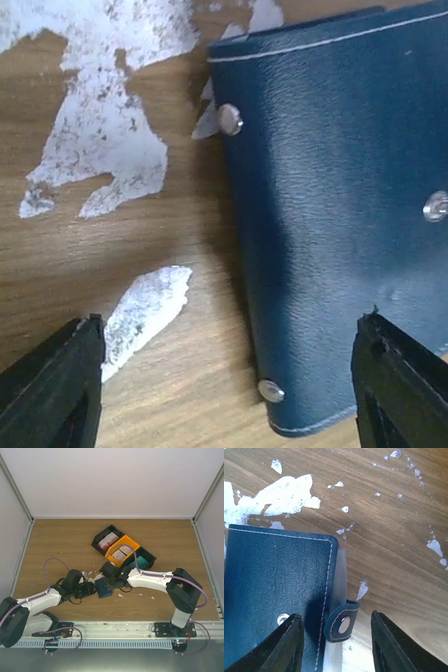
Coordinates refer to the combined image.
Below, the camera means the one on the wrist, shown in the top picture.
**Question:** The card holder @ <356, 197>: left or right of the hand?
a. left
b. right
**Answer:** b

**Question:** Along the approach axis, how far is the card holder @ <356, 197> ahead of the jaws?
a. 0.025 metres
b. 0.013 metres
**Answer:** a

